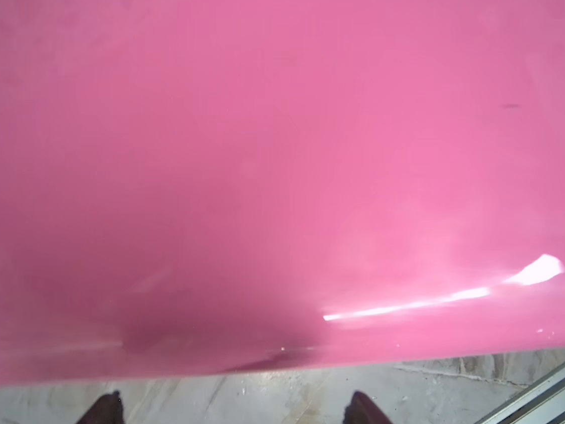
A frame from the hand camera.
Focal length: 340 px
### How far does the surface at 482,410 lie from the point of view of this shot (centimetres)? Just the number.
37

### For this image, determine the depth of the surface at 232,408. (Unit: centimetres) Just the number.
32

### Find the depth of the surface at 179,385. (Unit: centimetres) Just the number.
31

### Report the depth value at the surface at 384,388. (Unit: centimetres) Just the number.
35

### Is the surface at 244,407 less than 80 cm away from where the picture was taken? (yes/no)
yes

